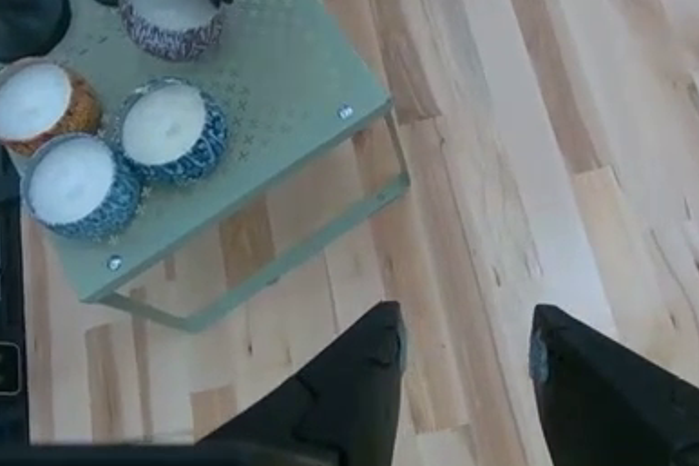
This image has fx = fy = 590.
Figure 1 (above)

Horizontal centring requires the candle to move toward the right.
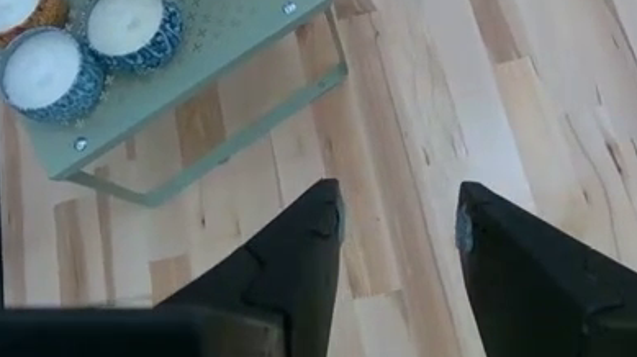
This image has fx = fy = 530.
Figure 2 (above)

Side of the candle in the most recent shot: left.
